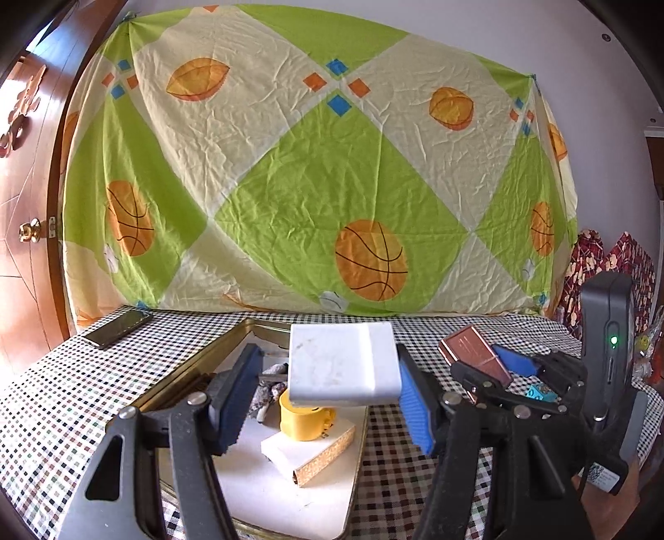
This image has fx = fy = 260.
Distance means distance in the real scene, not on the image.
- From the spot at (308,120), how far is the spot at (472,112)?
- 404 mm
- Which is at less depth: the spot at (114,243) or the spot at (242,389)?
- the spot at (242,389)
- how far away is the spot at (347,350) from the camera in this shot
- 104 mm
